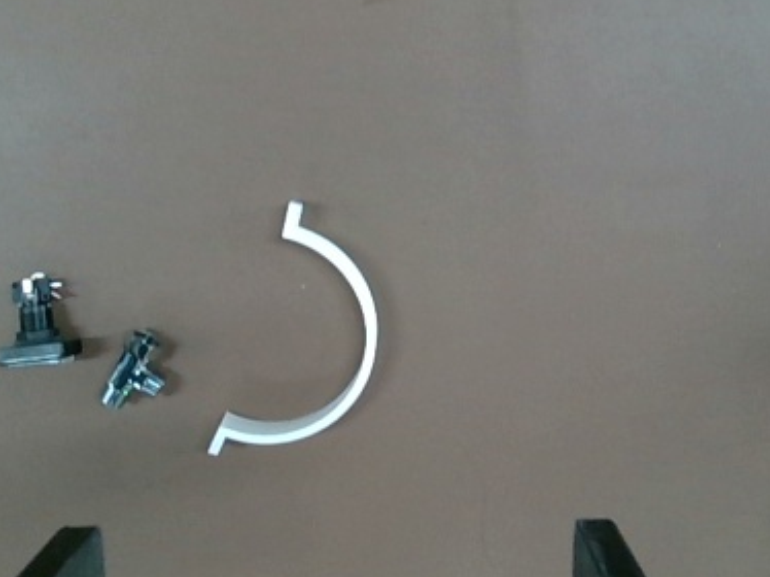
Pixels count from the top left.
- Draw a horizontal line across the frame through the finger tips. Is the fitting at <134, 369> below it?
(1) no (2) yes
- 1
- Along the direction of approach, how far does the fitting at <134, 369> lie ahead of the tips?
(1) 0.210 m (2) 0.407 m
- 2
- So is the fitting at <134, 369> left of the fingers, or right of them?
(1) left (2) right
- 1
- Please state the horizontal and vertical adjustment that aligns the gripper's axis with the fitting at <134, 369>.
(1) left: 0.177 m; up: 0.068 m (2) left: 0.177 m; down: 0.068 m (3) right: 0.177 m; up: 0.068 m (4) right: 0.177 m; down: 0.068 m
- 2
